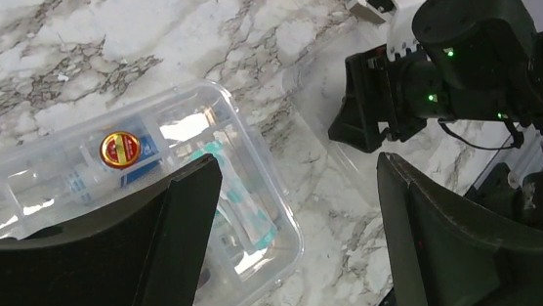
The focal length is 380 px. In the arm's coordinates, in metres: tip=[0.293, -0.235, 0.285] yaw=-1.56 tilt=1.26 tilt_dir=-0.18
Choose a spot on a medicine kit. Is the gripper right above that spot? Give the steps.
Medicine kit: pixel (57, 177)
Where the gripper would land: (167, 214)
Error right in the image ≈ -0.094 m
Error up in the image ≈ 0.021 m
Image right, in the arm's axes = (cos(yaw), sin(yaw)) = (cos(-1.56), sin(-1.56)) = (0.011, -1.000)
Image up, in the arm's axes = (-sin(yaw), cos(yaw)) = (1.000, 0.011)
Move = error right × image right + error up × image up = -0.094 × (0.011, -1.000) + 0.021 × (1.000, 0.011) = (0.020, 0.094) m
Target = tip + move = (0.293, -0.235) + (0.020, 0.094) = (0.313, -0.141) m
Length of the move = √(0.020² + 0.094²) = 0.096 m
Lined up (within 0.02 m)? 0.096 ≥ 0.02, so no
